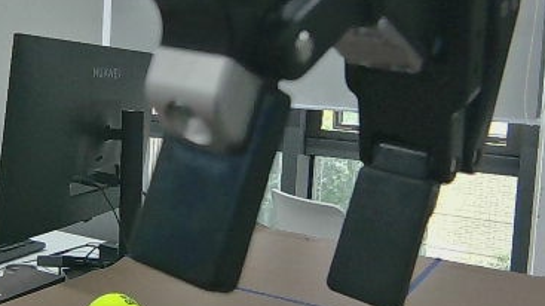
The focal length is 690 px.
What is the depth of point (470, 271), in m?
1.141
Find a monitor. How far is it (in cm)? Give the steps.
Position in the image: (63, 128)
Edges: (65, 226), (86, 43)
Span in the image = √((86 - 65)² + (226 - 43)²) = 184 px
Physical span ≈ 31.7 cm
Depth = focal length · physical span / span in the image = 690 · 31.7 / 184 = 118.9 cm
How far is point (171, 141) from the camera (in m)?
0.157
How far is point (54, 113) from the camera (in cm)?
111.0
